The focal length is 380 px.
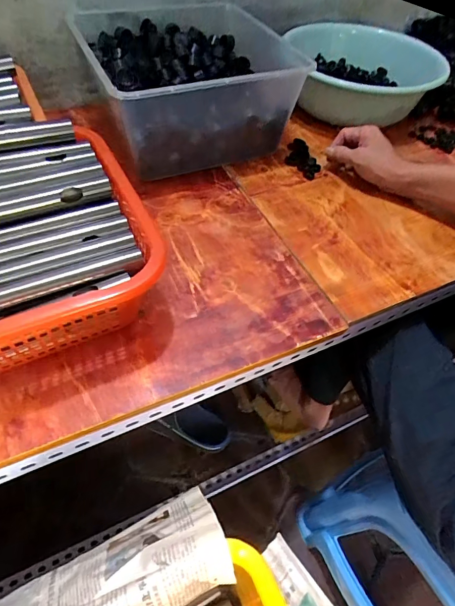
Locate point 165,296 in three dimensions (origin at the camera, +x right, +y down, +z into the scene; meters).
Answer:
(-0.072, -0.008, 0.444)

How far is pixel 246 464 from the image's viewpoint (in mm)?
860

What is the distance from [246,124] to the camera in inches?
22.41

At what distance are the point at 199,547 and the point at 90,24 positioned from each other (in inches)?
29.57

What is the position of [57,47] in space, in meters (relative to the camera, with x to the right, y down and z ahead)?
(-0.281, -0.422, 0.621)

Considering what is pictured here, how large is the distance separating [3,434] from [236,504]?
2.202 feet

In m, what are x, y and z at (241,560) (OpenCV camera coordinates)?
(0.012, 0.230, 0.343)

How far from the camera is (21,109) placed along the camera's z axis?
493 millimetres

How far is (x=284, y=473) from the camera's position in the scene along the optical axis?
941 millimetres

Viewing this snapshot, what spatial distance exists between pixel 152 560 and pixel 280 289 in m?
0.311

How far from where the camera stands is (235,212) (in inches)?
21.78

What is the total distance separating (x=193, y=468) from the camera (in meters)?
0.952

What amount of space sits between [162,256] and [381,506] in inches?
22.05

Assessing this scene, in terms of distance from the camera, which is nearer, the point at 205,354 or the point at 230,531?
the point at 205,354

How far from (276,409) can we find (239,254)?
57.2cm

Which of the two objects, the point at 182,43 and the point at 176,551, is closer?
the point at 176,551

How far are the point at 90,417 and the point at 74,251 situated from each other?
0.164 metres

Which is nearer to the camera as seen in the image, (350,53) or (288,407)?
(350,53)

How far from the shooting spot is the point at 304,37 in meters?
0.725

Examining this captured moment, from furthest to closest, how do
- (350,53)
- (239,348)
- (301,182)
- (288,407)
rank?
1. (288,407)
2. (350,53)
3. (301,182)
4. (239,348)

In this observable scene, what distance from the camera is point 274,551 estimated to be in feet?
2.586

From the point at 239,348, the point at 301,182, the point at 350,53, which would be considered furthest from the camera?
the point at 350,53

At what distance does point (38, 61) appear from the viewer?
66.0 centimetres
